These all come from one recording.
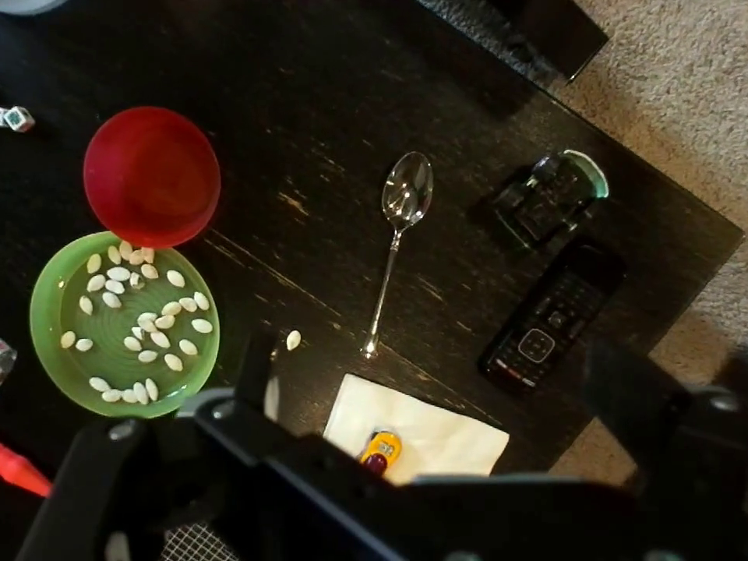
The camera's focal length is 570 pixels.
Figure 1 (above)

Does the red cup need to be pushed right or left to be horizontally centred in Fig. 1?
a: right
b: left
a
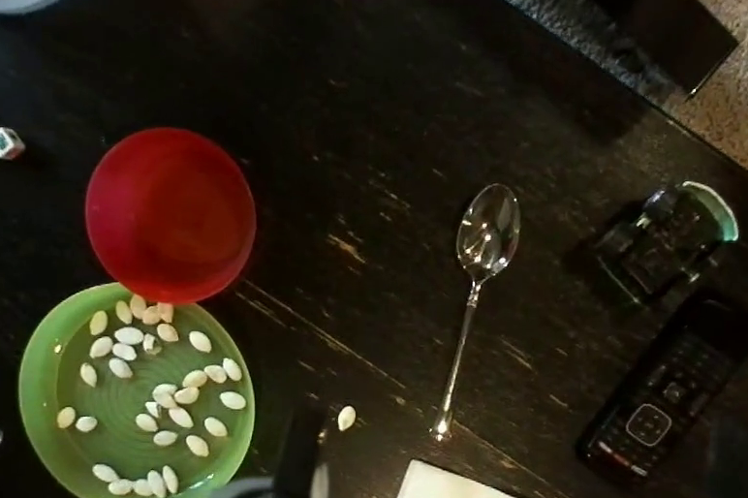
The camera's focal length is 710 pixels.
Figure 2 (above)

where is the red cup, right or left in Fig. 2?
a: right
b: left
b
